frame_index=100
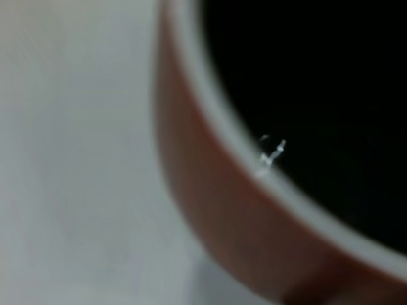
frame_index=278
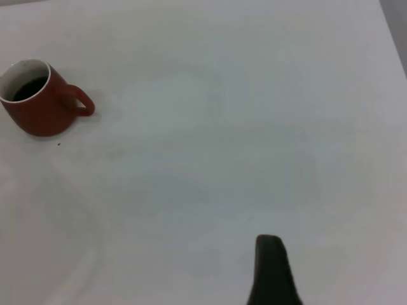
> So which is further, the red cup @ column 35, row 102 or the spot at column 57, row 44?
The spot at column 57, row 44
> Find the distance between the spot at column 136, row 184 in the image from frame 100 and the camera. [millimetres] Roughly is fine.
About 181 millimetres
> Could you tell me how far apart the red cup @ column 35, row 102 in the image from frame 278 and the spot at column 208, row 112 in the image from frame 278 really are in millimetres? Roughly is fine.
About 247 millimetres
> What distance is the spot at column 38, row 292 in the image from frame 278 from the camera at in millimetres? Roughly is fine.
About 485 millimetres
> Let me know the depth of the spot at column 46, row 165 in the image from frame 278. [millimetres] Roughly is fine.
About 577 millimetres
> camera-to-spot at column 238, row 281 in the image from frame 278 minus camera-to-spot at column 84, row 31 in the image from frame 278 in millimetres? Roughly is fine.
About -241 millimetres
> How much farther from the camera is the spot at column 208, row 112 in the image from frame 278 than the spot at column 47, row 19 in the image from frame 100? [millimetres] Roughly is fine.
398 millimetres
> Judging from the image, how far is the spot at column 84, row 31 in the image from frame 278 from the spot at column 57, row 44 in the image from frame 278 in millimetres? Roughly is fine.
About 54 millimetres
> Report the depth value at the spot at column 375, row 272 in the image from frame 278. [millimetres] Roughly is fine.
About 453 millimetres
